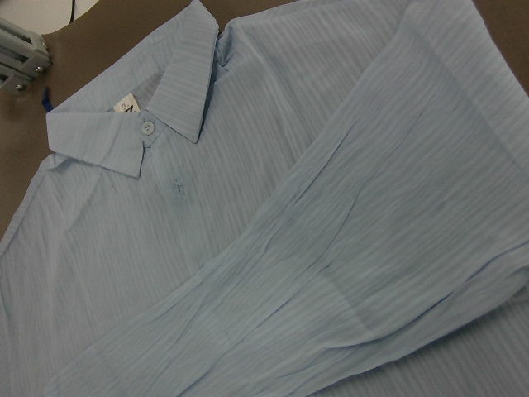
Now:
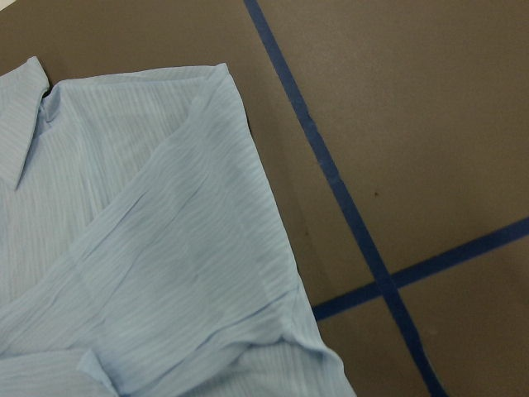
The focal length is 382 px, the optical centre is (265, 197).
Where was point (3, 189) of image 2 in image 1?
[183, 144]
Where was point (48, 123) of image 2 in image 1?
[223, 67]
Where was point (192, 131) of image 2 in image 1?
[408, 46]
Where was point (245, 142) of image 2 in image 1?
[490, 44]
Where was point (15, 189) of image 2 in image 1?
[196, 142]
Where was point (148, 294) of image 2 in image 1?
[382, 230]
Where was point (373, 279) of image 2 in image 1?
out of view
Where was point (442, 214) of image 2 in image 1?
out of view
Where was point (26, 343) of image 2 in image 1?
[242, 295]
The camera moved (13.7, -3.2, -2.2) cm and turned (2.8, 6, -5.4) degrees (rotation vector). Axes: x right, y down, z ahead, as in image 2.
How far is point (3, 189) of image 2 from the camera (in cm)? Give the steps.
In image 1: (183, 144)
Lens distortion: small
With the camera's turn undone = (183, 144) rotated by (-2.8, -6, 5.4) degrees = (145, 152)
Parallax in x = 145 − 3 = 142 px
Pixels from centre = 145 − 265 = -120 px
Depth = (focal length × move right − pixels from centre × move ahead) / parallax = (382 × 13.7 − (-120) × (-2.2)) / 142 = (5233.4 − 264) / 142 = 4969.4 / 142 = 35.0 cm
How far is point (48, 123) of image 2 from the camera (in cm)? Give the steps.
In image 1: (223, 67)
Lens distortion: small
With the camera's turn undone = (223, 67) rotated by (-2.8, -6, 5.4) degrees = (195, 80)
Parallax in x = 195 − 48 = 147 px
Pixels from centre = 195 − 265 = -70 px
Depth = (focal length × move right − pixels from centre × move ahead) / parallax = (382 × 13.7 − (-70) × (-2.2)) / 147 = (5233.4 − 154) / 147 = 5079.4 / 147 = 34.6 cm
